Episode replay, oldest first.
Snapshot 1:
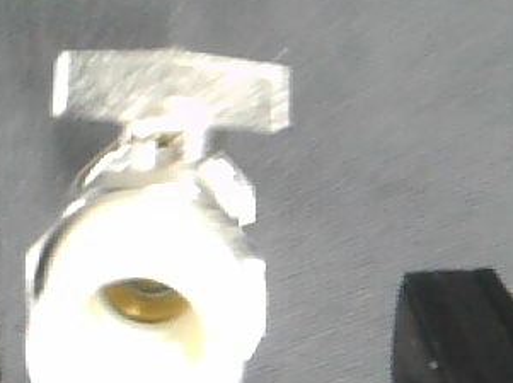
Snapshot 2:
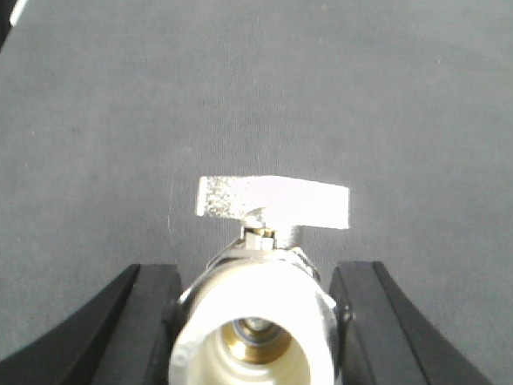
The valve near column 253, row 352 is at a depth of 110 mm.
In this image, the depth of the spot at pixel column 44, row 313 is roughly 356 mm.
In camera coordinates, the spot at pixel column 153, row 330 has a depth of 89 mm.
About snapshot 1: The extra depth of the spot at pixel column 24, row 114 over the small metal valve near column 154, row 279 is 67 mm.
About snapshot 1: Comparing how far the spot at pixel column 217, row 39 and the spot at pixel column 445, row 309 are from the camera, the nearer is the spot at pixel column 445, row 309.
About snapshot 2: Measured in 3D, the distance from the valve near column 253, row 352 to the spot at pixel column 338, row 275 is 29 mm.
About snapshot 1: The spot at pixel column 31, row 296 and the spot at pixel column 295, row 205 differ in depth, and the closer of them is the spot at pixel column 31, row 296.
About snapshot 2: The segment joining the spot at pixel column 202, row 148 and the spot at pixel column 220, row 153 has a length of 20 mm.
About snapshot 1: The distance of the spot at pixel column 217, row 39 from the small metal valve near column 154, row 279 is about 86 mm.
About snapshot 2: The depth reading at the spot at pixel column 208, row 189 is 123 mm.
